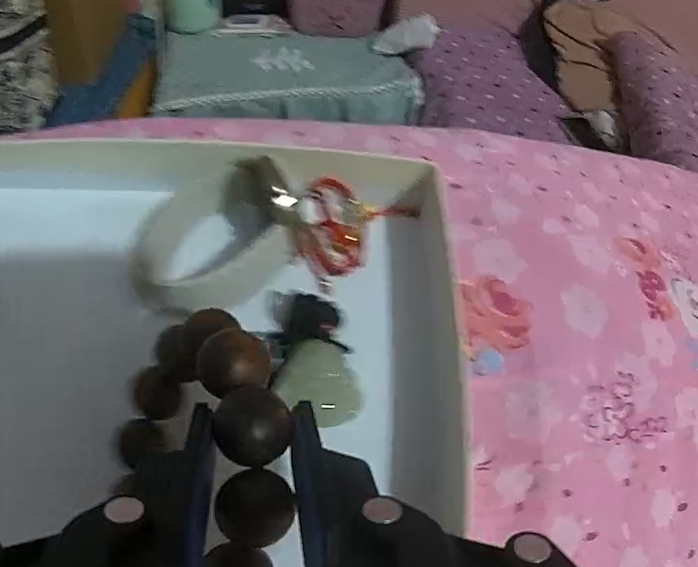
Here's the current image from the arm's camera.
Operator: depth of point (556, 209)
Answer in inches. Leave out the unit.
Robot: 10
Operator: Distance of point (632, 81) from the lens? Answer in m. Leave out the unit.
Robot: 0.72
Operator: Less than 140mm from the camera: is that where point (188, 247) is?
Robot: No.
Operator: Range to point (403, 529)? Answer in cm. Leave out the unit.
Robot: 7
